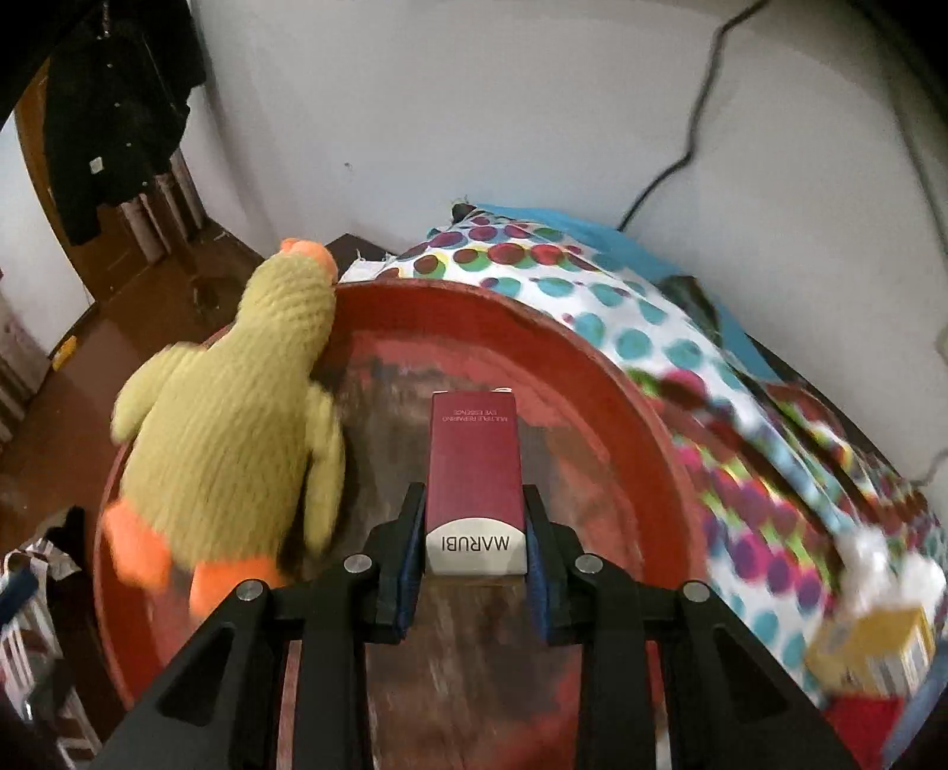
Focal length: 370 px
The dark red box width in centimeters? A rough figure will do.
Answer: 3 centimetres
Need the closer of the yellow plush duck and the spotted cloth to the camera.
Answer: The yellow plush duck
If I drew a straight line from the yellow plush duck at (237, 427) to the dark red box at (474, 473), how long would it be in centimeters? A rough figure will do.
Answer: 10 centimetres
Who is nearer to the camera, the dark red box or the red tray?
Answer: The dark red box
